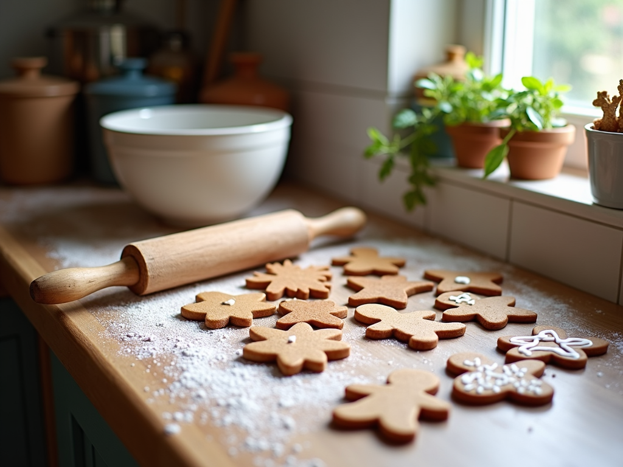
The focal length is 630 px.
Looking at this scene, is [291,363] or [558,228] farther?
[558,228]

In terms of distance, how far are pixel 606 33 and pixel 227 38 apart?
96 centimetres

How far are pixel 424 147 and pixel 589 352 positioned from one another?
52 centimetres

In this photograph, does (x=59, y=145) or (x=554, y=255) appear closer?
(x=554, y=255)

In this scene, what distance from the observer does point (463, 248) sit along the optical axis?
108cm

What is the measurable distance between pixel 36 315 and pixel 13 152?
0.66 metres

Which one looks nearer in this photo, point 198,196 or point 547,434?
point 547,434

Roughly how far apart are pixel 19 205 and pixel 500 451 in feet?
3.55

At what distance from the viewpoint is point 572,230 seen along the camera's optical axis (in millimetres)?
892

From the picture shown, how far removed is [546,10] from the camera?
3.67 feet

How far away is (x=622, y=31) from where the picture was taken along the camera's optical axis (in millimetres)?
988

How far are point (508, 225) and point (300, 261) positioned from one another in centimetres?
33

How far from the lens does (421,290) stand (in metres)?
0.88

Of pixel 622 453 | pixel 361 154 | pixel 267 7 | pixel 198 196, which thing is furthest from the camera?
pixel 267 7

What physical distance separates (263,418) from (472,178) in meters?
0.63

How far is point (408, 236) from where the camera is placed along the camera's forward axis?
3.73 ft

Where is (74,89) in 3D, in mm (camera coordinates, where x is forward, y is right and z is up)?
(1430, -535, 325)

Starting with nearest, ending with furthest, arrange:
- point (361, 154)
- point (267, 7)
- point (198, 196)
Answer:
point (198, 196)
point (361, 154)
point (267, 7)

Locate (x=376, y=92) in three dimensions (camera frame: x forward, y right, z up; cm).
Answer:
(124, 13, 27)

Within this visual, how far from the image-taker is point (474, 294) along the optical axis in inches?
34.2

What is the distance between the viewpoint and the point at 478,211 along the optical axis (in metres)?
1.05

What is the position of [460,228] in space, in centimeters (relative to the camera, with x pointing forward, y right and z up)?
(109, 26, 1)

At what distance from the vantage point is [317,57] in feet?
4.58
